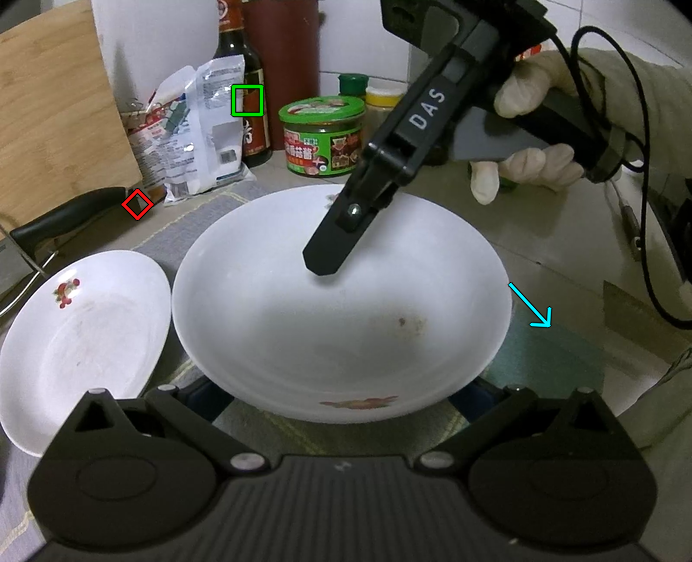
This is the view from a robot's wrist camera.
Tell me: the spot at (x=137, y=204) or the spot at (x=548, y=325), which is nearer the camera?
The spot at (x=548, y=325)
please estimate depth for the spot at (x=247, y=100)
318 millimetres
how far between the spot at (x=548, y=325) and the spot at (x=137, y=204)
453 millimetres
